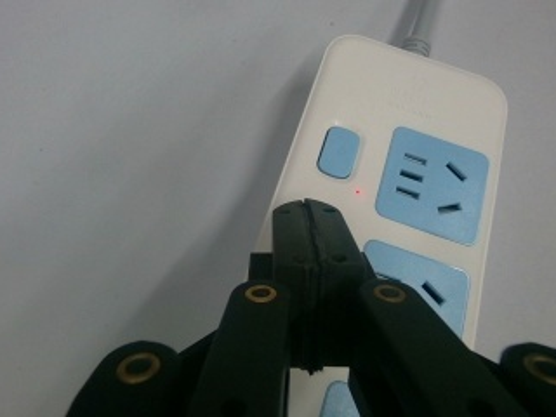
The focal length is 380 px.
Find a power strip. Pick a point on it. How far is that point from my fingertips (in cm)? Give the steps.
Where the fingertips would meet: pixel (301, 233), depth ≈ 11.4 cm
Power strip: pixel (395, 152), depth ≈ 12.8 cm
Ahead = object depth − fingertip depth = 12.8 − 11.4 = 1.4 cm
Right of the fingertips ≈ 3.3 cm
Down from the fingertips ≈ -2.7 cm
Total distance = √(ahead² + right² + down²) = √(1.4² + 3.3² + (-2.7)²) = 4.5 cm
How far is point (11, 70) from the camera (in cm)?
15.8
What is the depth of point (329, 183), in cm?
12.4
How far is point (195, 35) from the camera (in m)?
0.170
